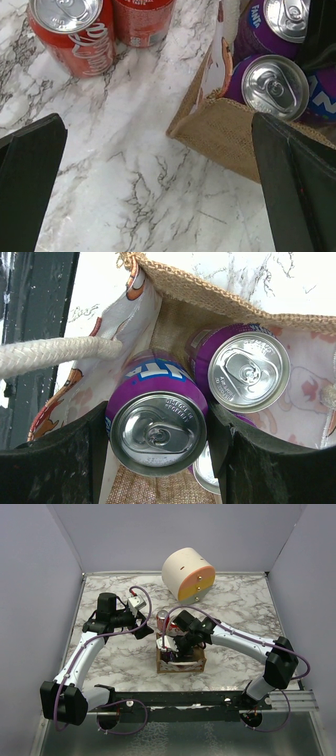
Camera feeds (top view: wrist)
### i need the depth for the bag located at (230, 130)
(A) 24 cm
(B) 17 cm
A

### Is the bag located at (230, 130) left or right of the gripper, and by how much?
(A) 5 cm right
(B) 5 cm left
A

